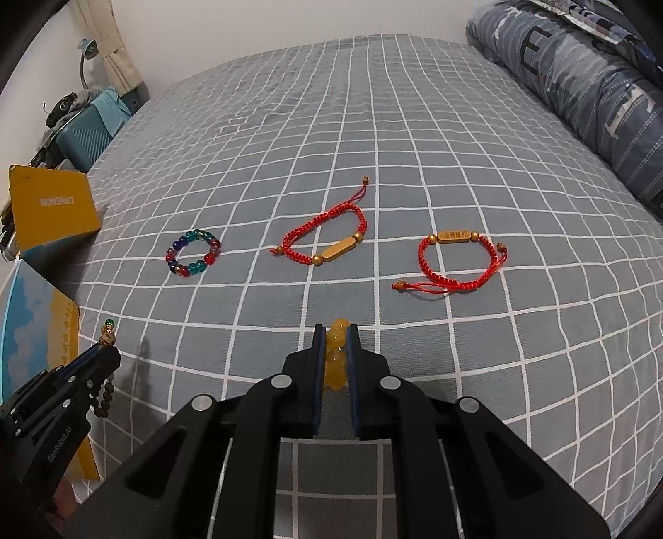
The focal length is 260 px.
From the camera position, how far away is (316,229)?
21.7cm

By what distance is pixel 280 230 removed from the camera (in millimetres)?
222

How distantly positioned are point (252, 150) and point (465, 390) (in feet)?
1.249

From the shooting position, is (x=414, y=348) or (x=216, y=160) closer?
(x=414, y=348)

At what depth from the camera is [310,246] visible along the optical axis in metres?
0.207

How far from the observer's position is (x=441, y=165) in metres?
0.259

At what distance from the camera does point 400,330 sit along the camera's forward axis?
157 millimetres

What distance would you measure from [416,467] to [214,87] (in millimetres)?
948

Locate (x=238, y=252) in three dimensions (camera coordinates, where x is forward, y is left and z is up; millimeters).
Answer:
(214, 89, 15)

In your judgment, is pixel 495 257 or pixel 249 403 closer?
pixel 249 403

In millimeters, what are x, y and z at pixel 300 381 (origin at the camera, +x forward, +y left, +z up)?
(77, 13, -36)

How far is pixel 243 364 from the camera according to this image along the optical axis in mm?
154

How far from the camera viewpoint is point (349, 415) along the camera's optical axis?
0.431ft

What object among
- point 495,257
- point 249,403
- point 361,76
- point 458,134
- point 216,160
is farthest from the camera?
point 361,76

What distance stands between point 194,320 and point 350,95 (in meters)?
0.487

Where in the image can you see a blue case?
[87, 132]

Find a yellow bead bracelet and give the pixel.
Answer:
[335, 356]

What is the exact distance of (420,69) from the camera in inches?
19.49

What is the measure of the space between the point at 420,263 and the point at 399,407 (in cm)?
13.2
